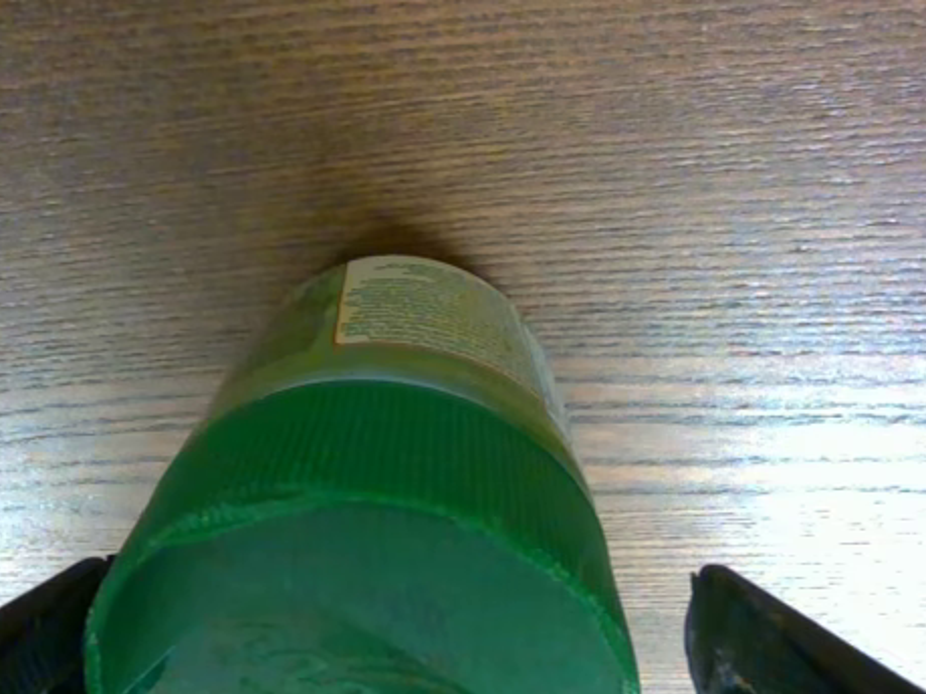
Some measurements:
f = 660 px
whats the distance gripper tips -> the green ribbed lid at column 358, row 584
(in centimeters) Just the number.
2.6

